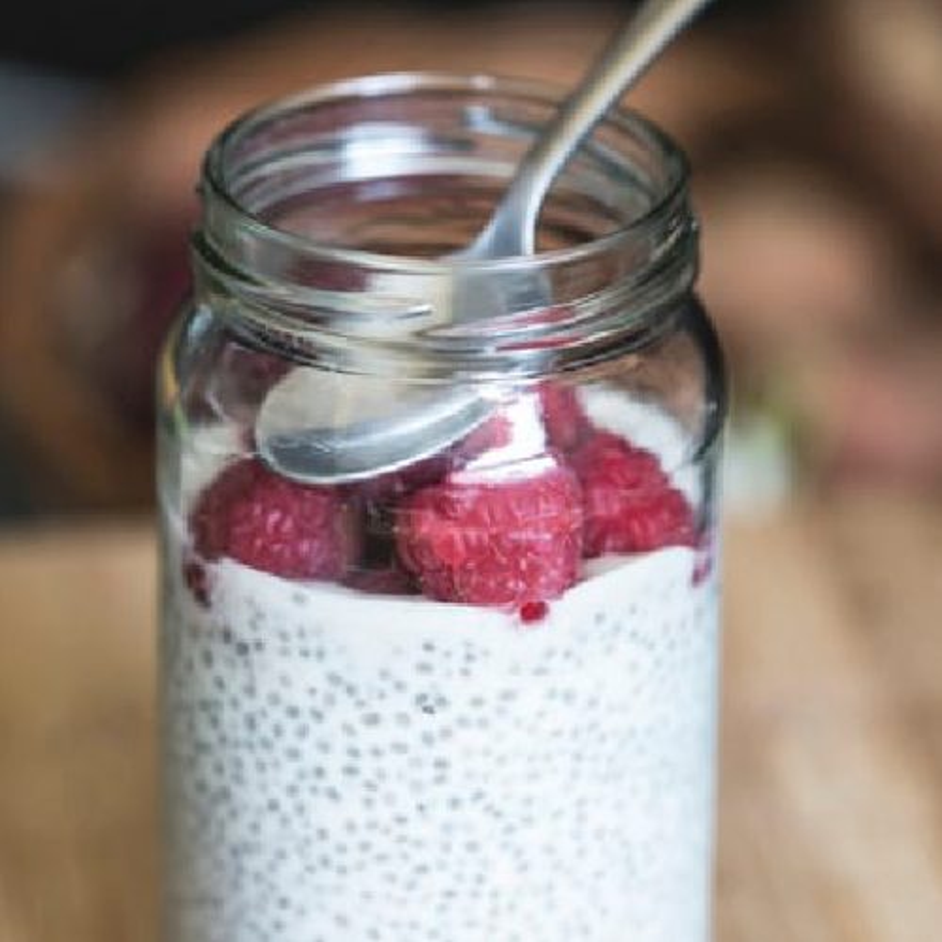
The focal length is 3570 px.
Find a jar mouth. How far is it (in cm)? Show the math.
Pixel: (432, 83)
Endpoints: (206, 166), (684, 181)
Size in pixels = sqrt((684 - 206)**2 + (181 - 166)**2) = 478 px
Physical size ~ 5.7 cm
Depth = focal length * physical size / size in pixels = 3570 * 5.7 / 478 = 42.6 cm
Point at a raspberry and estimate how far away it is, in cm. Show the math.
Pixel: (492, 537)
Endpoints: (398, 545), (581, 530)
Size in pixels = sqrt((581 - 398)**2 + (545 - 530)**2) = 184 px
Physical size ~ 2.1 cm
Depth = focal length * physical size / size in pixels = 3570 * 2.1 / 184 = 40.7 cm
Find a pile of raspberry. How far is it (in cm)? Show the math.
Pixel: (454, 519)
Endpoints: (194, 541), (681, 496)
Size in pixels = sqrt((681 - 194)**2 + (541 - 496)**2) = 489 px
Physical size ~ 5.6 cm
Depth = focal length * physical size / size in pixels = 3570 * 5.6 / 489 = 40.9 cm
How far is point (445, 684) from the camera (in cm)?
40.9
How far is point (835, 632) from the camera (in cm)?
55.8
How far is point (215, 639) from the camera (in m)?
0.421
